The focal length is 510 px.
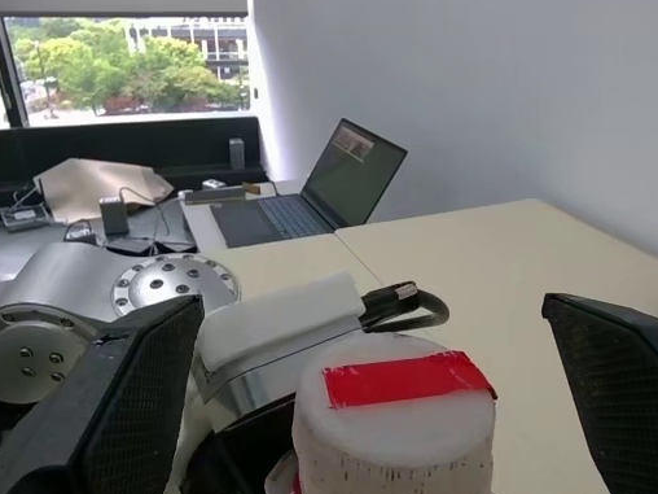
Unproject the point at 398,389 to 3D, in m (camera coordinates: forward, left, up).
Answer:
(0.085, -0.012, -0.024)

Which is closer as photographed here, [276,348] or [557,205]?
[276,348]

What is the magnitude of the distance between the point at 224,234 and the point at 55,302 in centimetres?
75.5

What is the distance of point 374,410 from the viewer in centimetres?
8.1

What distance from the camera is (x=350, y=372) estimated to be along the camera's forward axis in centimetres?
8.8

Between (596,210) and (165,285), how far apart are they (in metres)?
0.719

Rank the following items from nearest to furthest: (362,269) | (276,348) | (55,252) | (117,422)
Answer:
(117,422) → (276,348) → (55,252) → (362,269)

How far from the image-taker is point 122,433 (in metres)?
0.066

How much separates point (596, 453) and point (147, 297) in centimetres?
18.3

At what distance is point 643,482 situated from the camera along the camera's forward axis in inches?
2.97

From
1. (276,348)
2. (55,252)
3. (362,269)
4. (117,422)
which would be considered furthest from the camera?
(362,269)

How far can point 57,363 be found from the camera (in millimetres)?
210

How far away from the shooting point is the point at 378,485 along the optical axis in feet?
0.246

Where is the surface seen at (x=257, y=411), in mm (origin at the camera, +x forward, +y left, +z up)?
(118, 17, -39)

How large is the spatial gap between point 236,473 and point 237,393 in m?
0.023

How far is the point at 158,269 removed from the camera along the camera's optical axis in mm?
234

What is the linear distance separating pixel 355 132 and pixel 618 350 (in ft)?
3.043

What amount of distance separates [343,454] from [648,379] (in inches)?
1.79

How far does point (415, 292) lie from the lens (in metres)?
0.141

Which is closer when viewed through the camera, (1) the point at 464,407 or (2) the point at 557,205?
(1) the point at 464,407

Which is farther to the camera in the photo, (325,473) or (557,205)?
(557,205)

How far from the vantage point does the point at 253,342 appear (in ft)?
0.400

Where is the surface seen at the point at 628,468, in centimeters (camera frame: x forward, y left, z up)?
(7.9, -4.7, -3.5)
